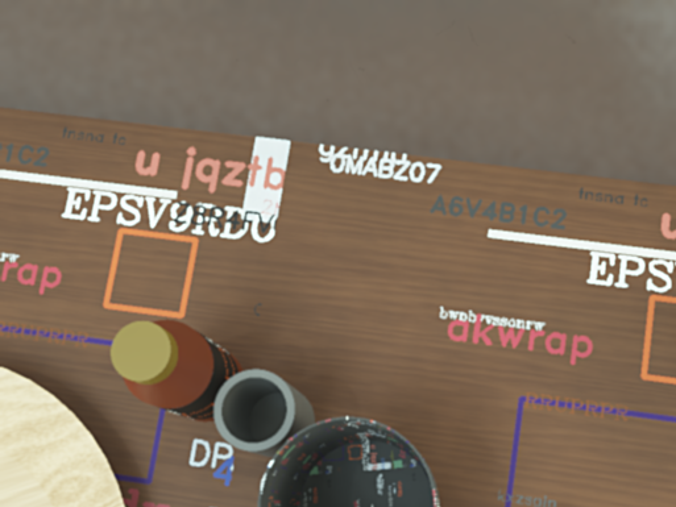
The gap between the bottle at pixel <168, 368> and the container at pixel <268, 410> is 0.006 m.
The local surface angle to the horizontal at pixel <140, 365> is 0 degrees.
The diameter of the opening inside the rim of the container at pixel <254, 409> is 0.036 m.
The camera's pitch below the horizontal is 73 degrees.
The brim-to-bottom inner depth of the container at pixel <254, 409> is 0.066 m.
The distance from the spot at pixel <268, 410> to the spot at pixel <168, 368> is 0.121 m.
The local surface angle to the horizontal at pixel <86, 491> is 26 degrees.
